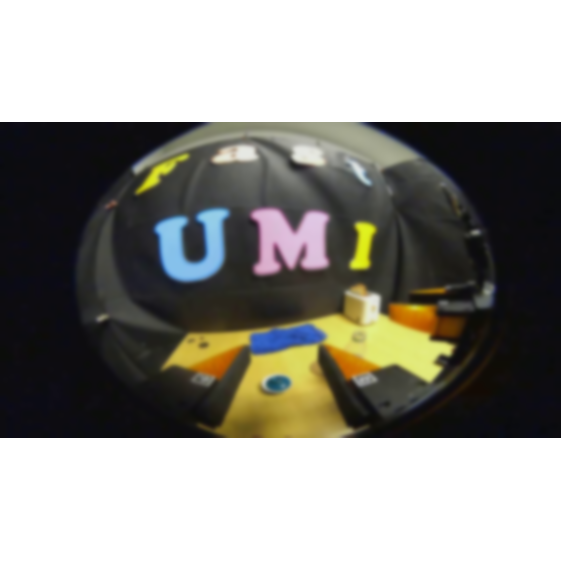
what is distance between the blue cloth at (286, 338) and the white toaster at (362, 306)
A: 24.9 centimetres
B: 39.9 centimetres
B
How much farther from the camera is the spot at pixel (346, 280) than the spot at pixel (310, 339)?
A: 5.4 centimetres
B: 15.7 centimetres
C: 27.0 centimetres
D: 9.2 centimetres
B
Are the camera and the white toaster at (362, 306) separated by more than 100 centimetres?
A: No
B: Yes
A
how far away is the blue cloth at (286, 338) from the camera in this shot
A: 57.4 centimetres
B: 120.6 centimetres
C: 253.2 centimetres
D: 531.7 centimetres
A
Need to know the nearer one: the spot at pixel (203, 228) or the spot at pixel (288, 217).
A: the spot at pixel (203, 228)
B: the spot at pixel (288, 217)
A
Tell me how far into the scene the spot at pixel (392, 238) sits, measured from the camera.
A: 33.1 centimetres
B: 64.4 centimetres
B
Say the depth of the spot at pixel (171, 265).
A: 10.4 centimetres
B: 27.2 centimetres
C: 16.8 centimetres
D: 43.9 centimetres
D
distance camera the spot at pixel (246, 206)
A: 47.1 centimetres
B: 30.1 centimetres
A
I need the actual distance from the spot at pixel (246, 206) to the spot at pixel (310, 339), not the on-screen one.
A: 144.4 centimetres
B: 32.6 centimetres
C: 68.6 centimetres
C
